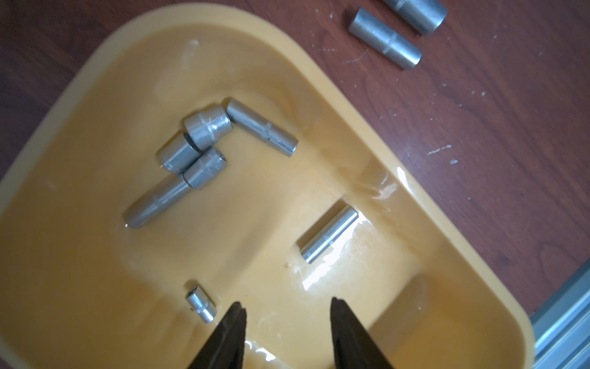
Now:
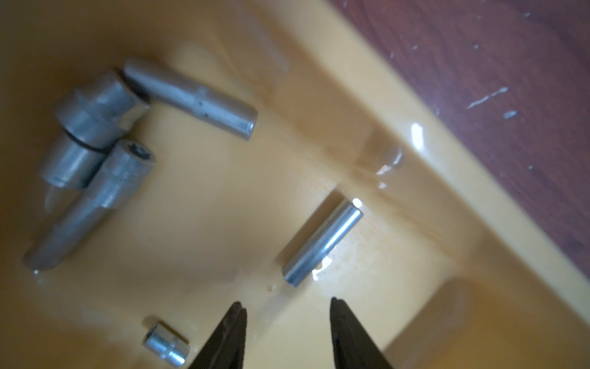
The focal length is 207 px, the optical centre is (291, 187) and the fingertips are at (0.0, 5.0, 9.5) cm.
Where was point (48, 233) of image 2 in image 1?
[147, 200]
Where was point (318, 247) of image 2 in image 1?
[326, 239]
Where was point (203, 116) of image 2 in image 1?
[266, 139]
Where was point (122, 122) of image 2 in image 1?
[218, 135]
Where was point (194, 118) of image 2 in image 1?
[259, 140]
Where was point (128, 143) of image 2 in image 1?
[215, 149]
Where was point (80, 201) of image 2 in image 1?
[176, 182]
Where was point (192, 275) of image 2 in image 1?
[232, 248]
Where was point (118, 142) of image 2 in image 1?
[212, 147]
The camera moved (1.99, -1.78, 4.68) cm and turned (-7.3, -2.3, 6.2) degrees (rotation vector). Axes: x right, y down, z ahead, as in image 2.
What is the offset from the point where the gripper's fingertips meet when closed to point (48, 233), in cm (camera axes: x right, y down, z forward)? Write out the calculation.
In image 1: (147, 200)
Lens distortion: small
Without the rotation = (147, 200) rotated by (7.3, 2.3, -6.2) degrees = (160, 188)
Disparity in x = 160 - 48 = 112 px
Pixels from centre = 160 - 291 = -131 px
Depth = (focal length * move right - pixels from centre * move ahead) / disparity = (207 * 1.99 - (-131) * 4.68) / 112 = (411.93 - (-613.08)) / 112 = 1025.01 / 112 = 9.2 cm
Right of the camera ~ -10.9 cm
Down from the camera ~ 1.9 cm
Offset = (right, down, depth) - fingertips = (-10.9, 1.9, 9.2) - (0.0, 5.0, 9.5) = (-10.9, -3.1, -0.3) cm
Would the fingertips close on that exact spot? no
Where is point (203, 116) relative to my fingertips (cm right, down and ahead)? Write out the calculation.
In image 1: (266, 139)
Lens distortion: small
Without the rotation = (266, 139) rotated by (7.3, 2.3, -6.2) degrees = (267, 113)
Disparity in x = 267 - 203 = 64 px
Pixels from centre = 267 - 291 = -24 px
Depth = (focal length * move right - pixels from centre * move ahead) / disparity = (207 * 1.99 - (-24) * 4.68) / 64 = (411.93 - (-112.32)) / 64 = 524.25 / 64 = 8.2 cm
Right of the camera = (x - centre x) * depth / focal length = (203 - 291) * 8.2 / 207 = -3.5 cm
Down from the camera = (y - centre y) * depth / focal length = (116 - 187) * 8.2 / 207 = -2.8 cm
Offset = (right, down, depth) - fingertips = (-3.5, -2.8, 8.2) - (0.0, 5.0, 9.5) = (-3.5, -7.8, -1.3) cm
Would the fingertips close on that exact spot? no
